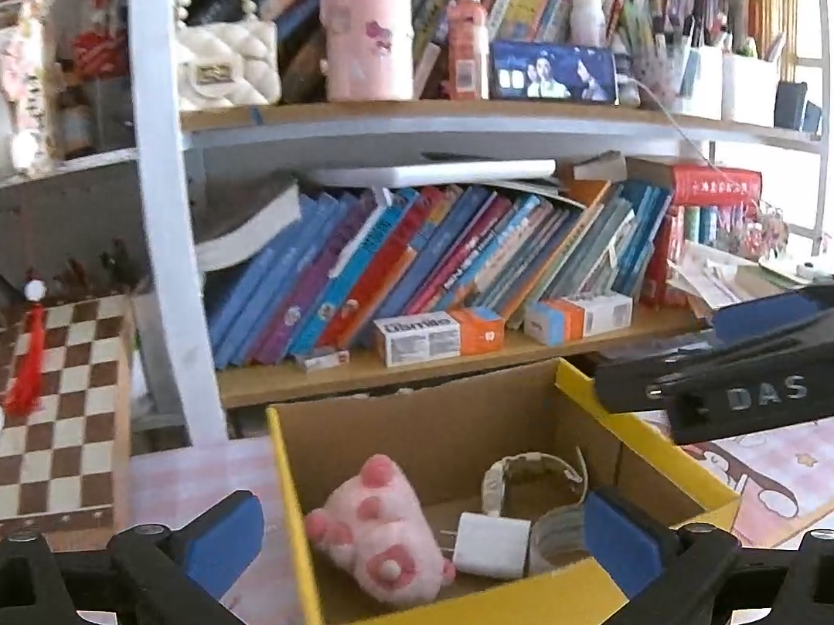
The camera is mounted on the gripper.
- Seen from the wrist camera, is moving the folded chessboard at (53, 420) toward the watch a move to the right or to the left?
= right
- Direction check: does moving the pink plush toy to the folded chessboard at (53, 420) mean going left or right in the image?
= left
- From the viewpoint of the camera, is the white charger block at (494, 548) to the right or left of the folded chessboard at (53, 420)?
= right
